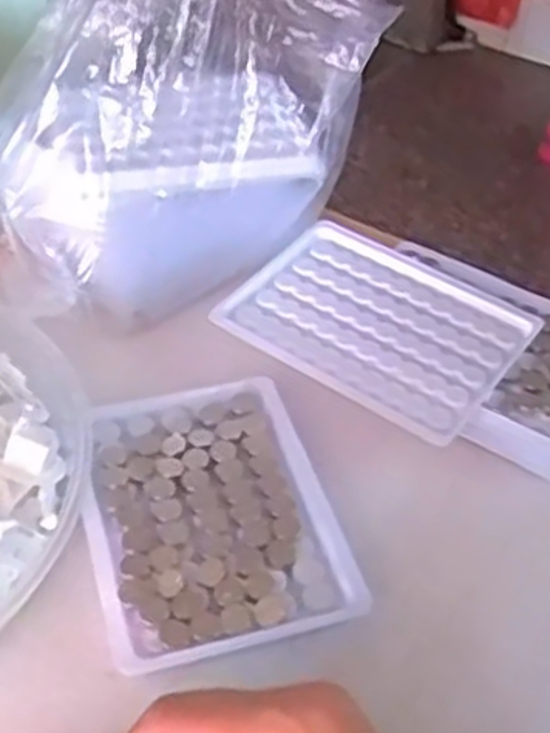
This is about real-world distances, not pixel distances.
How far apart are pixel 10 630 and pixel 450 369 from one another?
217 mm

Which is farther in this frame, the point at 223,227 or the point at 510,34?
the point at 510,34

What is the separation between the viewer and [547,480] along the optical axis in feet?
1.435

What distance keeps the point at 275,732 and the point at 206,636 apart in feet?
0.313

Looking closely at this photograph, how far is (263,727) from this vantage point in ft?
0.907

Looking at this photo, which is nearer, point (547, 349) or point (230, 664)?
point (230, 664)

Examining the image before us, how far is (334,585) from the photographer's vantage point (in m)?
0.391

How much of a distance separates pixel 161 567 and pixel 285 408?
0.099 m

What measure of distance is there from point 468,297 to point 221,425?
0.140 meters

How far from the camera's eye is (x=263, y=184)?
1.540ft

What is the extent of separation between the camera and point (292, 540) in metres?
0.399

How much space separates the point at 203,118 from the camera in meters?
0.468

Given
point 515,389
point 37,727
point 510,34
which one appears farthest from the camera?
point 510,34

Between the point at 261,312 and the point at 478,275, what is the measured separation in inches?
4.50

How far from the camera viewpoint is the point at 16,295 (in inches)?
18.84

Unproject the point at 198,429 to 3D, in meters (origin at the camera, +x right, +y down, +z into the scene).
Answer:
(-0.034, 0.027, 0.438)

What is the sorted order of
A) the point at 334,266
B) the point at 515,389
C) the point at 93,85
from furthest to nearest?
the point at 334,266 > the point at 515,389 > the point at 93,85

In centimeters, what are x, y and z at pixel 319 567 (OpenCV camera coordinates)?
(1.7, 7.8, 39.7)

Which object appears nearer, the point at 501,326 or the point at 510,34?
the point at 501,326

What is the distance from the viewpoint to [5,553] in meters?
0.385

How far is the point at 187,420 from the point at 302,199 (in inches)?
5.09

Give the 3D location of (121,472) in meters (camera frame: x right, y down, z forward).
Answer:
(-0.065, 0.044, 0.420)

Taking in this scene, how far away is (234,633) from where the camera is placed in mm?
368
